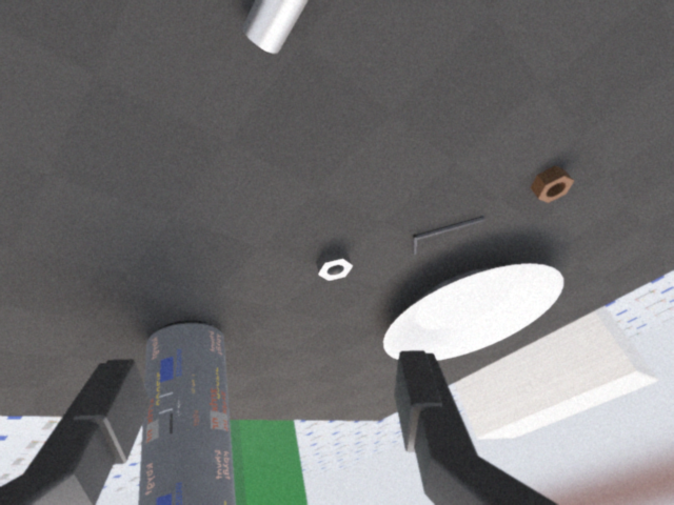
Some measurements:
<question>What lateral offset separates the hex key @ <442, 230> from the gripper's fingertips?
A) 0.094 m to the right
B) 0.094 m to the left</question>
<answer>A)</answer>
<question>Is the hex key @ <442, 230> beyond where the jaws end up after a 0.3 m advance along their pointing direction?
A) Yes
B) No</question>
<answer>B)</answer>
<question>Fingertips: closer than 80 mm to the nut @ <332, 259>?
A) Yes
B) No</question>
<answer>B)</answer>
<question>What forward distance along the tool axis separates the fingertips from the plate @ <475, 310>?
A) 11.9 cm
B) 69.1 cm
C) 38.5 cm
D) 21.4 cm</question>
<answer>D)</answer>
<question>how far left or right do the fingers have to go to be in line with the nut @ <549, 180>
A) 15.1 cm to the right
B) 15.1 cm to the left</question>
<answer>A)</answer>
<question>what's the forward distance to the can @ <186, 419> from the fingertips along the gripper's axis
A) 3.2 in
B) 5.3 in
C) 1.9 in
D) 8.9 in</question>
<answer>A)</answer>
